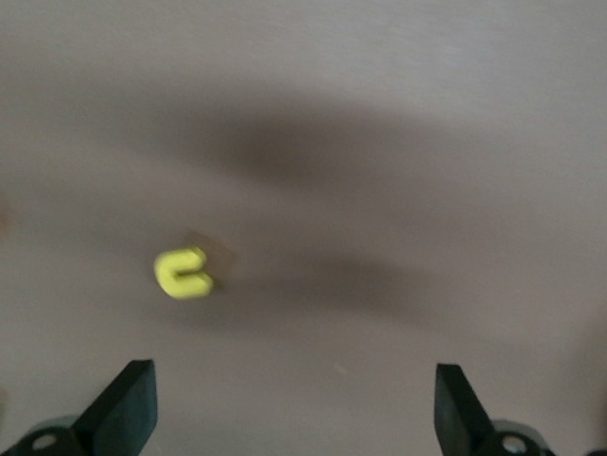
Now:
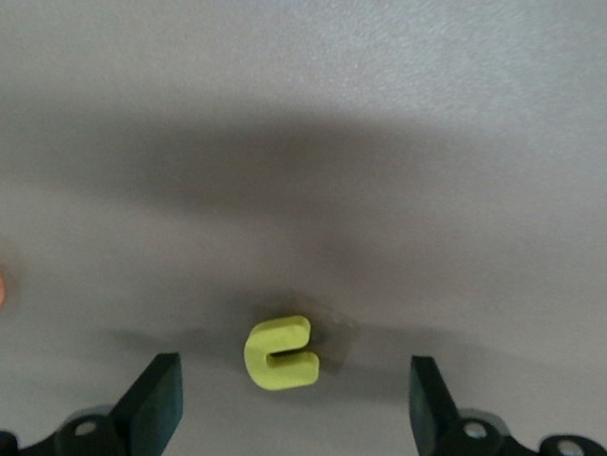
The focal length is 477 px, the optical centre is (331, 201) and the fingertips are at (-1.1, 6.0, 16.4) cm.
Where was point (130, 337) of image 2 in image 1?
[88, 256]
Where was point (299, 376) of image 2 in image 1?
[196, 290]
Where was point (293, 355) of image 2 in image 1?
[193, 275]
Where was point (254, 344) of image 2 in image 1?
[163, 264]
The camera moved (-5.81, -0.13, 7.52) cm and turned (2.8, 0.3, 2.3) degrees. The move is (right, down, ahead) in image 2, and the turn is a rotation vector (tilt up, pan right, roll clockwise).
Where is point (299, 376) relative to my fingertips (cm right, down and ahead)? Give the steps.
Match in image 1: (196, 290)
Lens distortion: small
With the camera's turn undone = (196, 290) rotated by (-2.8, -0.3, -2.3) degrees = (196, 320)
Disparity in x = 196 - 299 = -103 px
Pixels from centre = 196 - 331 = -135 px
Depth = (focal length * move right - pixels from centre * move ahead) / disparity = (477 * (-5.81) - (-135) * 7.52) / (-103) = (-2771.37 - (-1015.2)) / (-103) = -1756.17 / (-103) = 17.1 cm
Right of the camera = (x - centre x) * depth / focal length = (299 - 331) * 17.1 / 477 = -1.1 cm
Down from the camera = (y - centre y) * depth / focal length = (376 - 201) * 17.1 / 477 = 6.3 cm
Offset = (right, down, depth) - fingertips = (-1.1, 6.3, 17.1) - (-1.1, 6.0, 16.4) = (0.0, 0.3, 0.7) cm
If I closed now, would that point be between the fingertips? maybe
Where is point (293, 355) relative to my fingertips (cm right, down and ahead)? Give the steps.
Match in image 1: (193, 275)
Lens distortion: small
With the camera's turn undone = (193, 275) rotated by (-2.8, -0.3, -2.3) degrees = (193, 305)
Disparity in x = 193 - 293 = -100 px
Pixels from centre = 193 - 331 = -138 px
Depth = (focal length * move right - pixels from centre * move ahead) / disparity = (477 * (-5.81) - (-138) * 7.52) / (-100) = (-2771.37 - (-1037.76)) / (-100) = -1733.61 / (-100) = 17.3 cm
Right of the camera = (x - centre x) * depth / focal length = (293 - 331) * 17.3 / 477 = -1.4 cm
Down from the camera = (y - centre y) * depth / focal length = (355 - 201) * 17.3 / 477 = 5.6 cm
Offset = (right, down, depth) - fingertips = (-1.4, 5.6, 17.3) - (-1.1, 6.0, 16.4) = (-0.3, -0.4, 0.9) cm
If I closed now, would that point be between the fingertips? maybe
